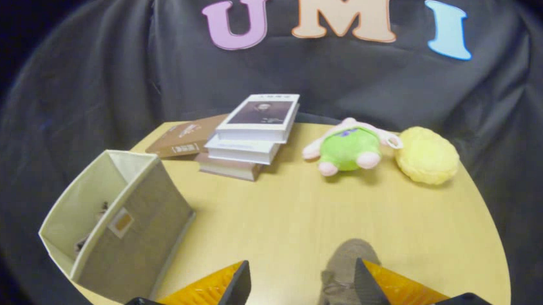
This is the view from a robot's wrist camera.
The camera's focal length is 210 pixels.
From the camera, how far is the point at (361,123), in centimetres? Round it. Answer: 45
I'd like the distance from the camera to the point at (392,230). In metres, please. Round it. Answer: 0.32
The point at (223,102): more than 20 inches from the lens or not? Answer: yep
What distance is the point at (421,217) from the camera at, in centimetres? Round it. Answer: 33
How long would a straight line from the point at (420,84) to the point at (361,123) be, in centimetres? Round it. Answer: 42
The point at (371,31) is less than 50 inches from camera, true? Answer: yep
